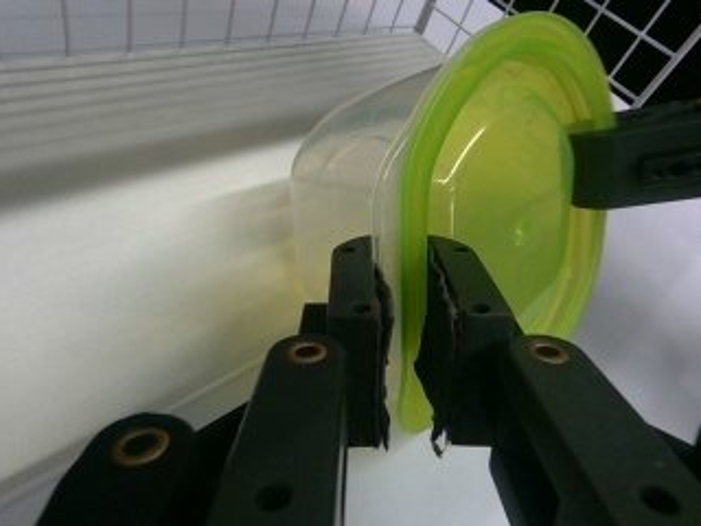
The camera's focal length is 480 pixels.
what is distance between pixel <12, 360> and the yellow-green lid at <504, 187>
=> approx. 142 millimeters
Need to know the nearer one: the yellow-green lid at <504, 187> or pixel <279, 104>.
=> the yellow-green lid at <504, 187>
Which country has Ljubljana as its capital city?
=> Ljubljana is the capital city of Slovenia.
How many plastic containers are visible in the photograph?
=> One
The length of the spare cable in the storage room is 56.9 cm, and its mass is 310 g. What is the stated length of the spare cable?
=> 56.9 cm
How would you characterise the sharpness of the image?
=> Somewhat soft and slightly blurry
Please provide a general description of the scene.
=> Black gripper fingers are positioned around the edge of a translucent plastic container with a lime-green lid. The container is tilted on its side against a pale surface, and a white wire grid is visible in the background. Another black part reaches in from the right and touches the lid.
